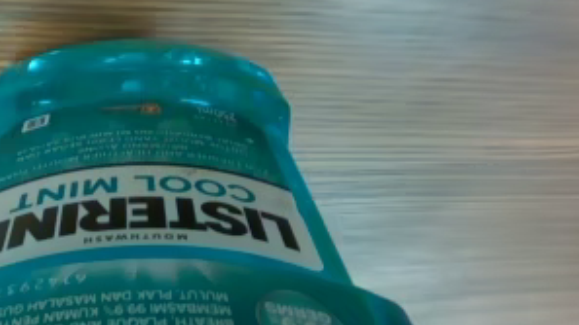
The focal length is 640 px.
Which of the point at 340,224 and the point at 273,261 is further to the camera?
the point at 340,224

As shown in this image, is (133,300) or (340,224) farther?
(340,224)

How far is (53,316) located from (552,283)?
1.165ft

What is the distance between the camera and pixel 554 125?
0.30 metres

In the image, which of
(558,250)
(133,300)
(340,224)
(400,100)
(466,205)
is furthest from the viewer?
(558,250)

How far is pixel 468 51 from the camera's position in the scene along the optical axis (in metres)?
0.25

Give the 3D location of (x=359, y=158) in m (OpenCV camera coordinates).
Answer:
(0.025, -0.001, 0.254)

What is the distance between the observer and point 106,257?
0.240 feet

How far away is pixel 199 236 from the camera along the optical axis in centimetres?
8.1

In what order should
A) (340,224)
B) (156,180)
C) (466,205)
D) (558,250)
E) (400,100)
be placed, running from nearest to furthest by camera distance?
(156,180)
(400,100)
(340,224)
(466,205)
(558,250)

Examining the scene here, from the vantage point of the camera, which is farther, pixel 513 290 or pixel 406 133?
pixel 513 290

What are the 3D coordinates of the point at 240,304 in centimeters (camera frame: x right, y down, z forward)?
(-0.6, 1.6, 7.1)

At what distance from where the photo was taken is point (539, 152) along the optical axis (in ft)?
1.00

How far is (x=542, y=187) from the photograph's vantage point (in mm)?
321

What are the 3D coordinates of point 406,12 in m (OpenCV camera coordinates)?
(0.037, -0.050, 0.226)

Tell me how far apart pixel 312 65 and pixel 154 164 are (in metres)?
0.13

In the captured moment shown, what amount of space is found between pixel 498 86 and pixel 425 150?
36 millimetres

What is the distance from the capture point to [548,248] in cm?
35.4

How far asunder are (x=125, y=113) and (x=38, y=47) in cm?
7.9

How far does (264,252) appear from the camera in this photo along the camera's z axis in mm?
82

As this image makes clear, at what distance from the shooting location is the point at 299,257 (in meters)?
0.09

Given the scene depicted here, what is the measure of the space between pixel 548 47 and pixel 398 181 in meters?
0.07
